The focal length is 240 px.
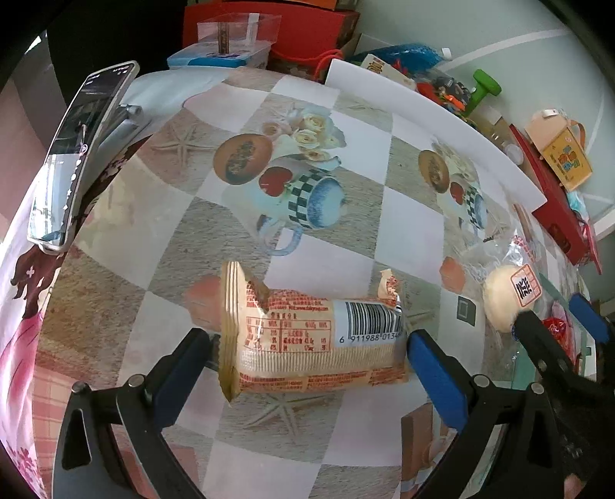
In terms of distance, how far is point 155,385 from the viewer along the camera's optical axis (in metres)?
0.061

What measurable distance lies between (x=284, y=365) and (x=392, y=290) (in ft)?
0.217

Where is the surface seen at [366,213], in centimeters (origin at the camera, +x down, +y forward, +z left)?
(-3.5, 16.0, -4.3)

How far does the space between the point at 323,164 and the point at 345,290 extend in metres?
0.095

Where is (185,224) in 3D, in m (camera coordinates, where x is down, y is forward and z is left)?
(-0.024, 0.128, 0.073)

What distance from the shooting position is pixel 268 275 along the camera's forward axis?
0.131m

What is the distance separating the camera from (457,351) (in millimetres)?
140

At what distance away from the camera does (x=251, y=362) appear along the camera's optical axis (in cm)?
8.6

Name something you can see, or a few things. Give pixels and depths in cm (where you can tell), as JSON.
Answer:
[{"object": "long orange-and-cream snack packet", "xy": [308, 338], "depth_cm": 8.9}, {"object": "stand", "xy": [73, 157]}]

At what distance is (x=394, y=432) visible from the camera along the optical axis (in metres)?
0.112

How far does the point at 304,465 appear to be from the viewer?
97 mm

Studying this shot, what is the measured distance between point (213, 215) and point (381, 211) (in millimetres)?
116

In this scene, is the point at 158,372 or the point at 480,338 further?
the point at 480,338

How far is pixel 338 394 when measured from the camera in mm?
116

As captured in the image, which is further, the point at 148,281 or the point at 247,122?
the point at 247,122

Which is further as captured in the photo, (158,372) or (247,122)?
(247,122)

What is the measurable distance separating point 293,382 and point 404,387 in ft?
0.259

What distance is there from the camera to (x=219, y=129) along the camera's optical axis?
15.6 centimetres
